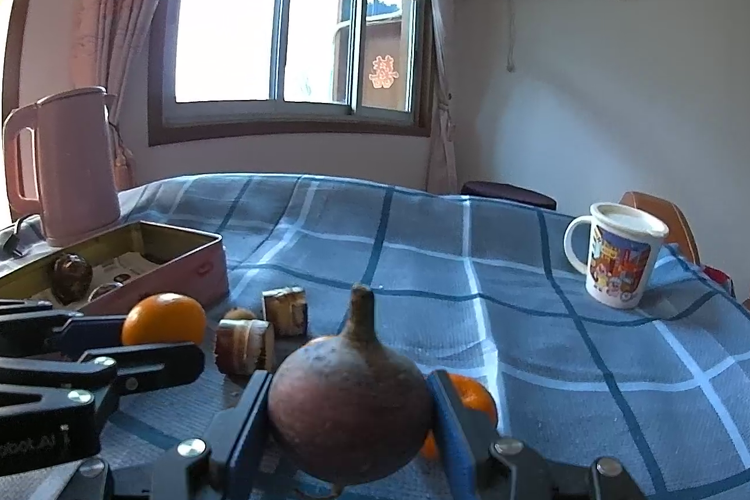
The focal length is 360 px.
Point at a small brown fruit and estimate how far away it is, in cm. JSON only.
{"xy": [352, 410], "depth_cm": 8.7}
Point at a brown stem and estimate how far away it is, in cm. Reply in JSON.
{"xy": [361, 324], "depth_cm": 10.1}
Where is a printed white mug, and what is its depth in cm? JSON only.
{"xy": [626, 237], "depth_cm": 27.2}
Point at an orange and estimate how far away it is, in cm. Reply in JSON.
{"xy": [161, 318], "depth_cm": 13.6}
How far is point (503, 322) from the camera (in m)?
0.267
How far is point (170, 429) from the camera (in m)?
0.158
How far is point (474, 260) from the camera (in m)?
0.388
